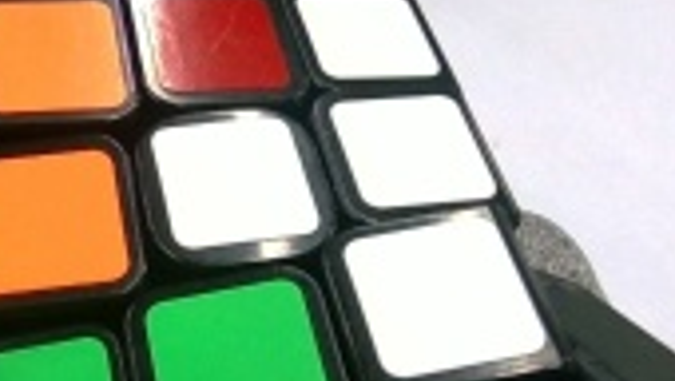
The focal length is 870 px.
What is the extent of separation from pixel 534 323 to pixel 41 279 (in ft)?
0.156

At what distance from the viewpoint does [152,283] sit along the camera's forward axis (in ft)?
0.277

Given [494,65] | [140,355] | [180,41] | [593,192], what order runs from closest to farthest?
[140,355], [180,41], [593,192], [494,65]

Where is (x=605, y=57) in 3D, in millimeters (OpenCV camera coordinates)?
(127, -64, 472)

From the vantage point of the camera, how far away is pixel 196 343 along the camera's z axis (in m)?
0.081

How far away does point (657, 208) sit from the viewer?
1.172 ft

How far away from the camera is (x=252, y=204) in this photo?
90 millimetres

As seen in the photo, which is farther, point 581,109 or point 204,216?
point 581,109

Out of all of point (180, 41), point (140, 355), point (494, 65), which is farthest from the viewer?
point (494, 65)

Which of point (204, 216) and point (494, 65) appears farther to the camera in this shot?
point (494, 65)

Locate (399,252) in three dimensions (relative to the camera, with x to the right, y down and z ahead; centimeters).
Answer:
(0.6, 0.6, 9.0)

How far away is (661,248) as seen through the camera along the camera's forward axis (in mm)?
336

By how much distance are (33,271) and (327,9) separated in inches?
2.22

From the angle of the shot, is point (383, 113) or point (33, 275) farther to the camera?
point (383, 113)

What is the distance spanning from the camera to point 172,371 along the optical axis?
8.0 cm

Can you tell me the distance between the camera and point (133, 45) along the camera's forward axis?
100 mm

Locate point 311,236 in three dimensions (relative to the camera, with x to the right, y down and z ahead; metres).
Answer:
(-0.003, 0.005, 0.090)

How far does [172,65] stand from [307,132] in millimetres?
17

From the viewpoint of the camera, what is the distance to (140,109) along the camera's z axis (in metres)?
0.095

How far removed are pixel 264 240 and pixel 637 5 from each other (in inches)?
18.93

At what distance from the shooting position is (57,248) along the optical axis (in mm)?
83

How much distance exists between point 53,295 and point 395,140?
0.138 ft
